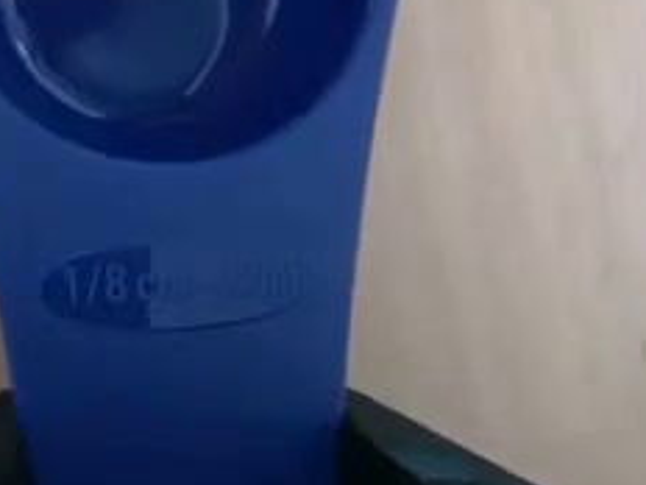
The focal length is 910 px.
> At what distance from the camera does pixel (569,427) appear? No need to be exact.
13 cm
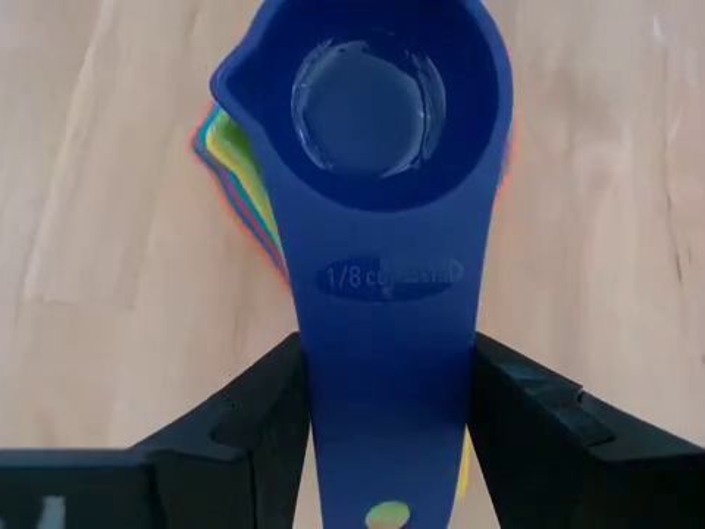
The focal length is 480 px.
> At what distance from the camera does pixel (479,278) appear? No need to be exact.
9 cm
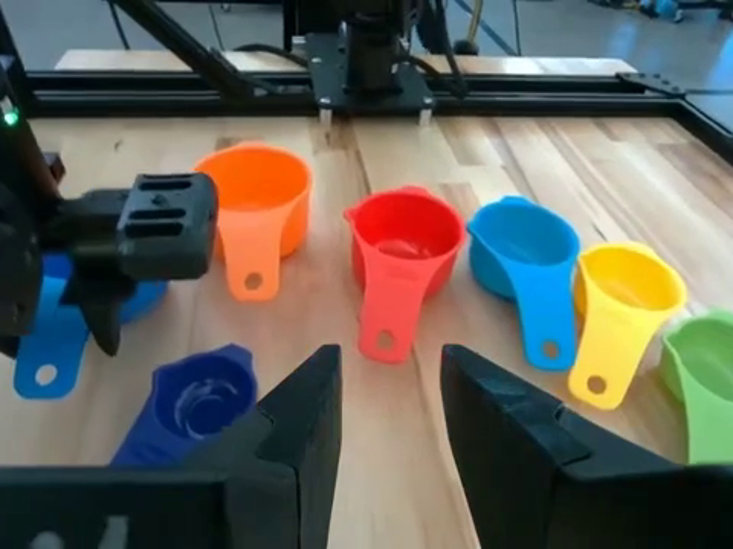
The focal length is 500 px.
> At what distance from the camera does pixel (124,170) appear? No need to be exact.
42 cm
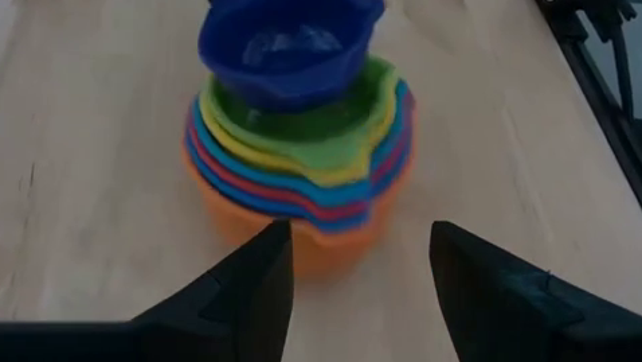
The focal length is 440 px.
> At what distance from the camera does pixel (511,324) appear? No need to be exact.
7 cm
